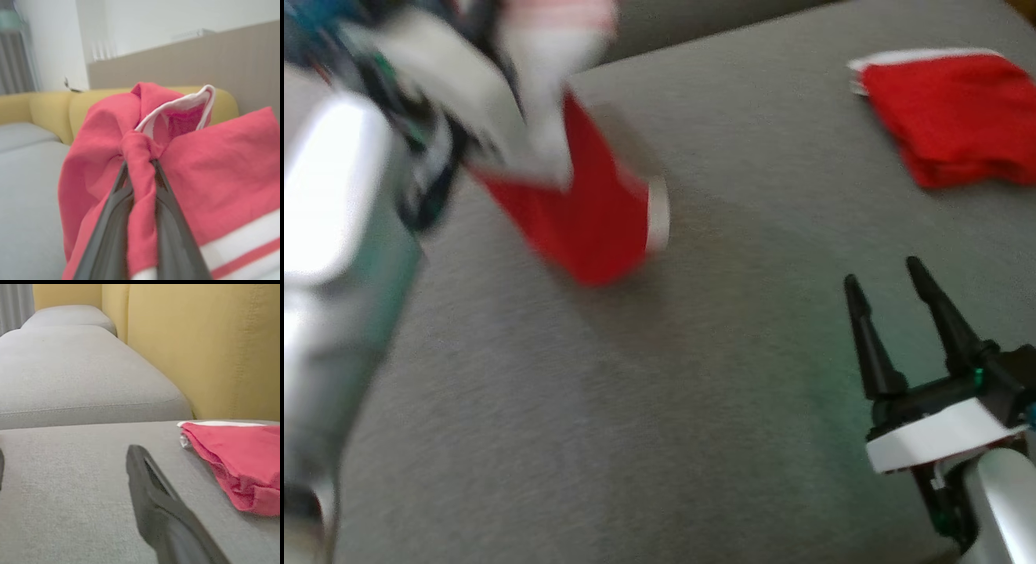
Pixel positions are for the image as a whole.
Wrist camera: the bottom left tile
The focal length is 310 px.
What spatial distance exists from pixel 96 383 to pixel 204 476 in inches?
16.32

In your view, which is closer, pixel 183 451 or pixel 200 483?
pixel 200 483

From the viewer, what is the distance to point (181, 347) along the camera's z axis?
0.822 meters

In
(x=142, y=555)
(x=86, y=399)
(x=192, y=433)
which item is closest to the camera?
(x=142, y=555)

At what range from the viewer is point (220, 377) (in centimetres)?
65.5

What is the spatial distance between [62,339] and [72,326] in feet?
1.074

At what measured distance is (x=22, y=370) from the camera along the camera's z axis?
0.751 metres

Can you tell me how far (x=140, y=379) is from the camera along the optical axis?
748 mm

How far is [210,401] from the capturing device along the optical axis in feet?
2.261

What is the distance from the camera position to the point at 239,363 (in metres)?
0.617

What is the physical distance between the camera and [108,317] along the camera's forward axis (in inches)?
83.38

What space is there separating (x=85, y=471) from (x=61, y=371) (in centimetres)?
47.2

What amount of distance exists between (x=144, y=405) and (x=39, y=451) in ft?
1.158

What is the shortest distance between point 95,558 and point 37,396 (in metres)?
0.474

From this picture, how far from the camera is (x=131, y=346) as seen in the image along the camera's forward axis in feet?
4.877

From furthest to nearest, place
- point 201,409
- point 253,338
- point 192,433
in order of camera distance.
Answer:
point 201,409 → point 253,338 → point 192,433

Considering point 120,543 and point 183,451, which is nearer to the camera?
point 120,543

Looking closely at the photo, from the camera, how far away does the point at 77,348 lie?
994 millimetres

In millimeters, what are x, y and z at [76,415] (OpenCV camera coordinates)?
(-132, -18, 631)

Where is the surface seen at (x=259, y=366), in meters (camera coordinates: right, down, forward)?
(0.204, -0.101, 0.605)

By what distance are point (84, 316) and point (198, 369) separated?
140.7cm

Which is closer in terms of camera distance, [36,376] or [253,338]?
[253,338]

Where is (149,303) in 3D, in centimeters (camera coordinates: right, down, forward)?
(3.1, -43.2, 114.5)
